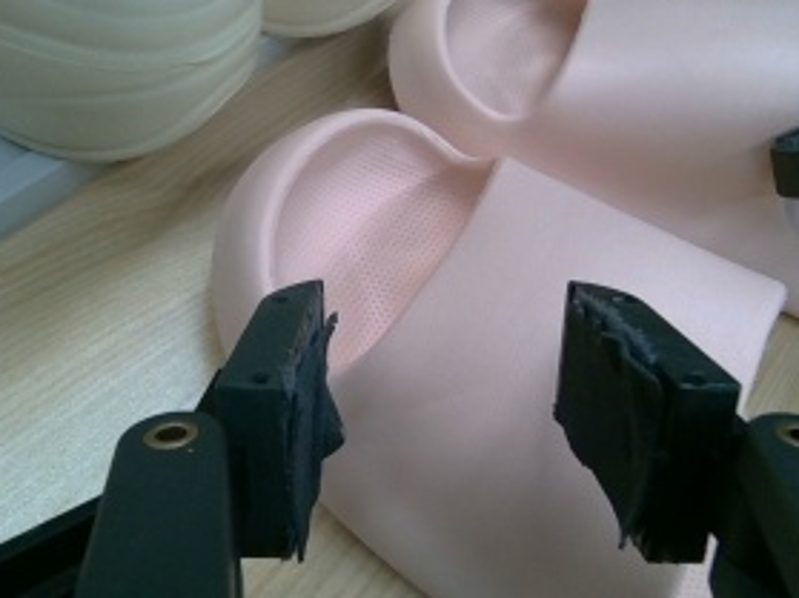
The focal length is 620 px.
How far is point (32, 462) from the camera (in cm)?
15.1
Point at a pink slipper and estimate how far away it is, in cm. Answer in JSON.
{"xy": [373, 227], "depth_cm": 18.6}
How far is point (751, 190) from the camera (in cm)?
20.8
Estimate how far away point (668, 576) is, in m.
0.12
